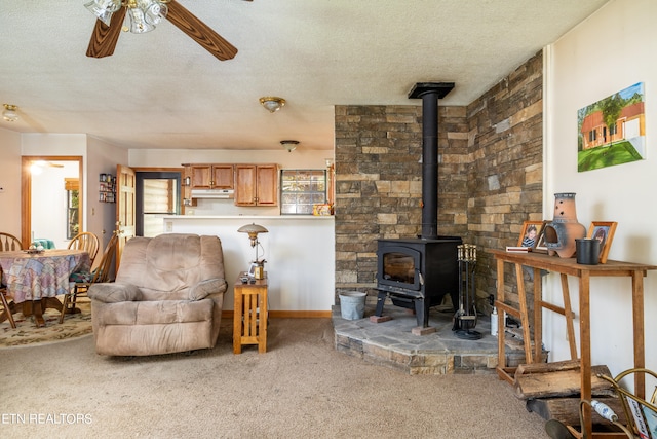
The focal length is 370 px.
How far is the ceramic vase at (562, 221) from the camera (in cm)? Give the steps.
Endpoints: (565, 192), (565, 258)
True size ≈ 37.7 cm
Size in pixels = 258 - 192 = 66 px
Distance = focal length * true size / size in pixels = 370 * 37.7 / 66 = 211.3 cm
